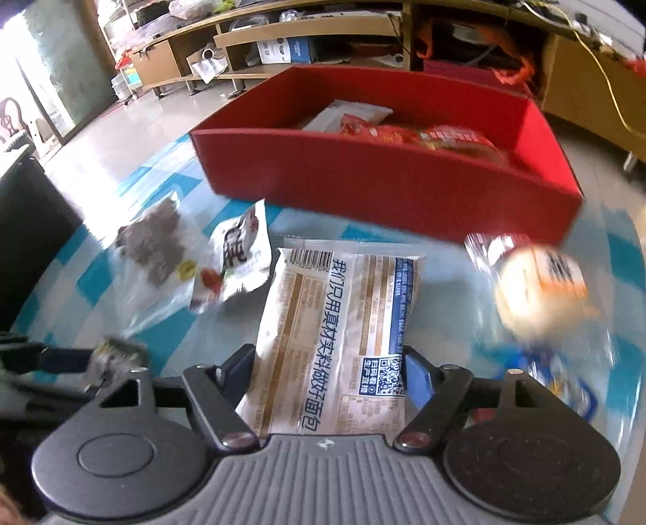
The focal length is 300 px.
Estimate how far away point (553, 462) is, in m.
0.039
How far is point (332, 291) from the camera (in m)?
0.142
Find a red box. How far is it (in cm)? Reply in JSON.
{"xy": [384, 190], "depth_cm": 18.7}
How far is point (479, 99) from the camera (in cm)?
24.8
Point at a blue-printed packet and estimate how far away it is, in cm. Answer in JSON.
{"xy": [565, 384], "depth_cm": 12.3}
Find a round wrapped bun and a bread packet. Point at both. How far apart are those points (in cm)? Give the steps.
Round wrapped bun: at (541, 291), depth ≈ 13.1 cm
Bread packet: at (339, 335), depth ≈ 13.5 cm
Offset across the image ≈ 11.0 cm
Depth offset = 13.5 - 13.1 = 0.4 cm
Straight-line distance = √(offset across the image² + depth offset²) = √(11.0² + 0.4²) = 11.0 cm
